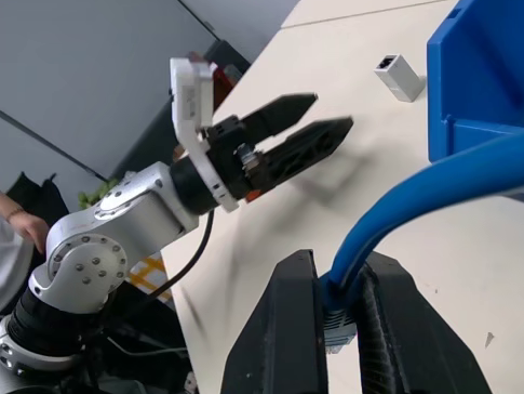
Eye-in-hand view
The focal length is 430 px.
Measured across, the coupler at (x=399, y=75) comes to 1 inch.
